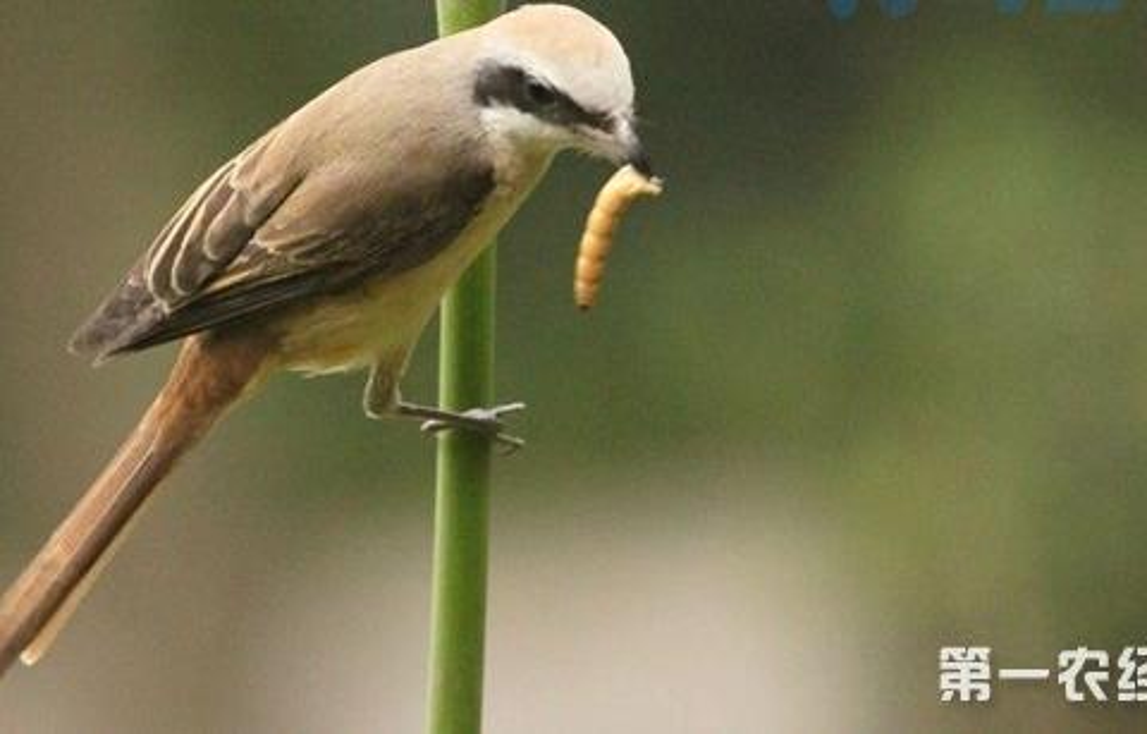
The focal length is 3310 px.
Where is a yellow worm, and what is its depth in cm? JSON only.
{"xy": [605, 230], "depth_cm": 61.3}
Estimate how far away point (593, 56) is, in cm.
63.3
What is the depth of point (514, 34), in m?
0.648
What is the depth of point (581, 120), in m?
0.644
